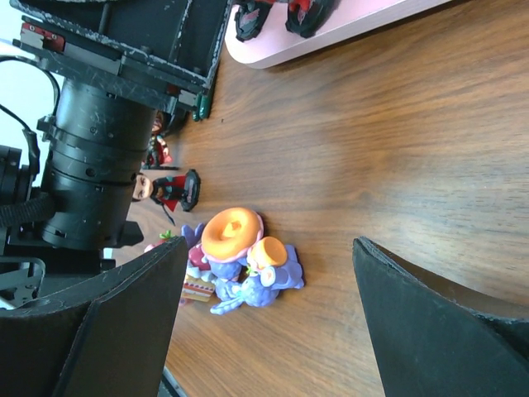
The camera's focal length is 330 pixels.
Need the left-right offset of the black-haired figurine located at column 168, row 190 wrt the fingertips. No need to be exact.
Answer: Left by 0.13 m
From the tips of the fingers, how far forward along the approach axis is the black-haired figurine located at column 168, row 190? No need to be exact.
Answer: 0.20 m
